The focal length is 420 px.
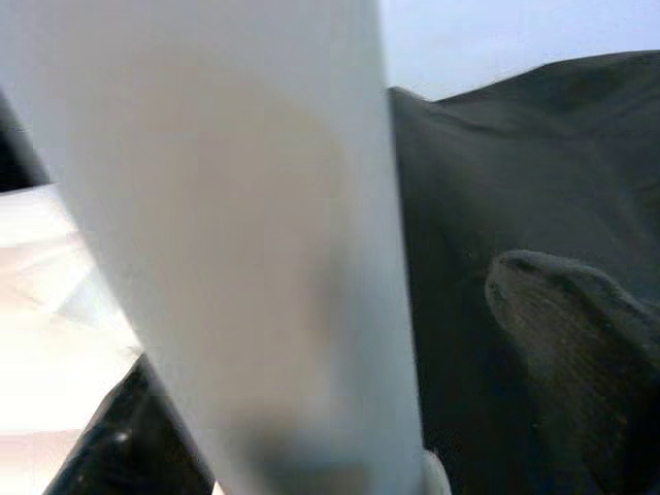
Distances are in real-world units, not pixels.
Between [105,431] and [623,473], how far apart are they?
74 mm

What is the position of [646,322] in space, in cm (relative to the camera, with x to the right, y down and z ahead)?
(4.8, 1.2, 6.3)

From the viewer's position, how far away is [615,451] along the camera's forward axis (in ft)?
0.20

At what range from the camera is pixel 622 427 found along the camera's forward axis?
0.06 m

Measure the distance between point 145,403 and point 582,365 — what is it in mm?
70

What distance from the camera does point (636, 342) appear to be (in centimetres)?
6.1

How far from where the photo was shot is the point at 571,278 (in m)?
0.07

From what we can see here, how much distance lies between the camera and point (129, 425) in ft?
0.20

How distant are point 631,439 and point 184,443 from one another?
6.7cm

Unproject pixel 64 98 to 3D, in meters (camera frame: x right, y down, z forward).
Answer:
(-0.044, -0.024, 0.069)

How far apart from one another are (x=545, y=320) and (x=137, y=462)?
0.237 feet

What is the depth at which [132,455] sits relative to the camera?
0.200 ft

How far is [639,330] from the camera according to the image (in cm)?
6.2

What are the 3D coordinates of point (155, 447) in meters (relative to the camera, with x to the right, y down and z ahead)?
(-0.028, 0.032, 0.066)

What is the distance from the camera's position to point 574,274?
7.4 cm

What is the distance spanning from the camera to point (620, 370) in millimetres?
62
